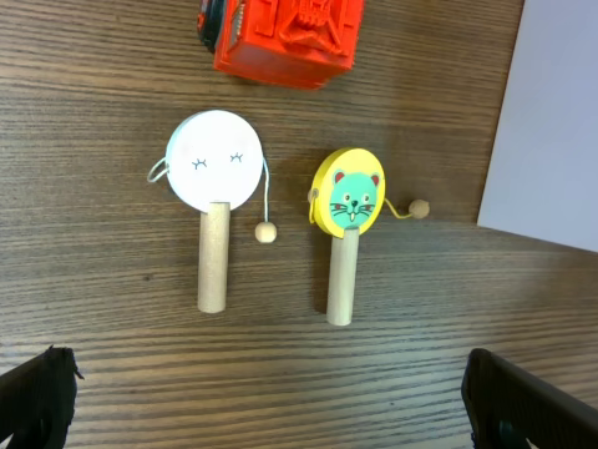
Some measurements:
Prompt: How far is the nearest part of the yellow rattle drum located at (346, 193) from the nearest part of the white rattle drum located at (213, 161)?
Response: 1.9 centimetres

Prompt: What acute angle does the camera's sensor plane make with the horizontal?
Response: 23 deg

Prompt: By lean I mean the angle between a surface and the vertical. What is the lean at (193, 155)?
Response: 83 deg

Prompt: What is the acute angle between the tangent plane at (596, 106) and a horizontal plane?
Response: 87 deg

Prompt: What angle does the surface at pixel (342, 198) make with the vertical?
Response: 74 deg

